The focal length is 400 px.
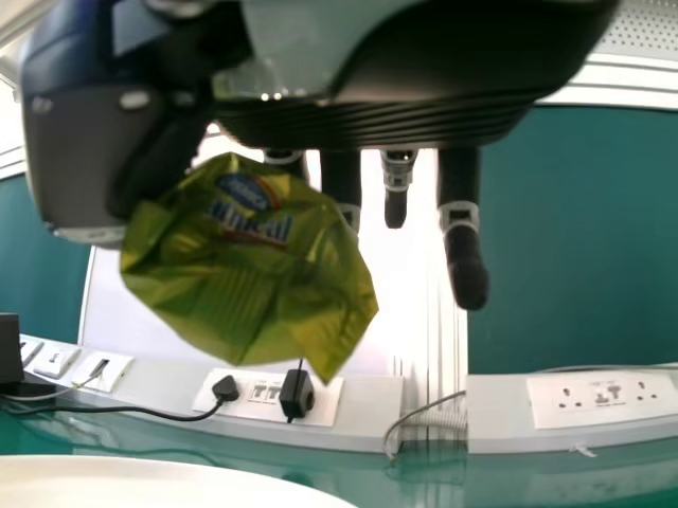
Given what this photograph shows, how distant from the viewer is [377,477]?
1.222 ft

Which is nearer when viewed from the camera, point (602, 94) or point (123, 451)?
point (123, 451)

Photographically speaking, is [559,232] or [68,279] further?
[68,279]

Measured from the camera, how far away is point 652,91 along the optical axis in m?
0.588

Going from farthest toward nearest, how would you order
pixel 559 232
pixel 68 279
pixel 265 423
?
pixel 68 279, pixel 559 232, pixel 265 423

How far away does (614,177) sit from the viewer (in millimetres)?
585

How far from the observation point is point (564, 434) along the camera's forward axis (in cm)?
42.5

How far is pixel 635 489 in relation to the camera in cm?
25.4

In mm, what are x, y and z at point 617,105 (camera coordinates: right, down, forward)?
(463, -272, 610)

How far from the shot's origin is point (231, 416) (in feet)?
1.695

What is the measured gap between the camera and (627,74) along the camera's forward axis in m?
0.606

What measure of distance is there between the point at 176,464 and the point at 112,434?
0.239 meters

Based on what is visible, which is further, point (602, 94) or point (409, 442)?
point (602, 94)

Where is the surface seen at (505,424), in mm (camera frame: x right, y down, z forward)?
(182, 216, 461)

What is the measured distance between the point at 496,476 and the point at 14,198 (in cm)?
133.5

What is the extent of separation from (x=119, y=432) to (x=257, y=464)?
22.4 centimetres

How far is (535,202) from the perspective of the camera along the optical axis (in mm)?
609

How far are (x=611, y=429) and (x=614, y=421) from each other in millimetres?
13

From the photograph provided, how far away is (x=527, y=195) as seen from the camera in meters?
0.615

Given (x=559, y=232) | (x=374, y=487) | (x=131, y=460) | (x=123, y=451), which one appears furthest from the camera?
(x=559, y=232)

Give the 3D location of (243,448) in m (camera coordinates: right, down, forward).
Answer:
(-0.153, 0.249, 0.465)

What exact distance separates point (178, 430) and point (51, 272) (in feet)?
1.921

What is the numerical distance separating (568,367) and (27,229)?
126.1cm
